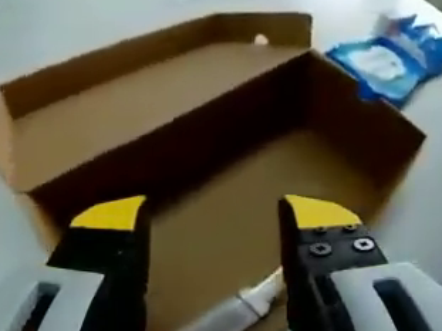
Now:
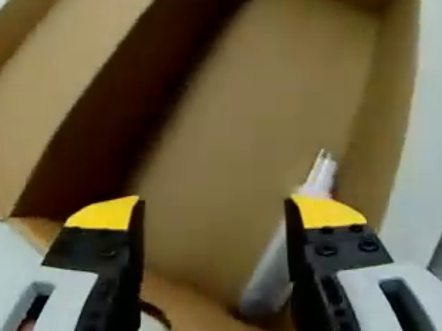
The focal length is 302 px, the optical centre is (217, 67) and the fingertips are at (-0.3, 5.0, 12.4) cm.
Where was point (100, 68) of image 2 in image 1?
[125, 143]
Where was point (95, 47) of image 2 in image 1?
[131, 126]
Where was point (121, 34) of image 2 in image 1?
[155, 125]
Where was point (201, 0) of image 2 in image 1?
[234, 123]
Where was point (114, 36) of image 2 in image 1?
[150, 123]
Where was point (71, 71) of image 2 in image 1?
[107, 132]
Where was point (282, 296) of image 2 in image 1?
out of view
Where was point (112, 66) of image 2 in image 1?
[133, 147]
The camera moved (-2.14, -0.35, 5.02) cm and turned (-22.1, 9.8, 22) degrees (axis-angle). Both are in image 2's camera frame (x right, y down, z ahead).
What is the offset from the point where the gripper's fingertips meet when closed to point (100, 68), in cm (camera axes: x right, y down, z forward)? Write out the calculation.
In image 1: (125, 143)
Lens distortion: too large to triangulate
Estimated depth: about 14.7 cm
Right of the camera: about -6.1 cm
Down from the camera: about 0.1 cm
Offset = (right, down, depth) - fingertips = (-6.1, 0.1, 14.7) - (-0.3, 5.0, 12.4) = (-5.8, -4.9, 2.3) cm
Is that point where the fingertips would close? no
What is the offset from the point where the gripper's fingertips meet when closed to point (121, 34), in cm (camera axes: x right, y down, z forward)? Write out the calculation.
In image 1: (155, 125)
Lens distortion: too large to triangulate
Estimated depth: about 15.7 cm
Right of the camera: about -5.2 cm
Down from the camera: about -1.8 cm
Offset = (right, down, depth) - fingertips = (-5.2, -1.8, 15.7) - (-0.3, 5.0, 12.4) = (-4.9, -6.8, 3.3) cm
Is that point where the fingertips would close? no
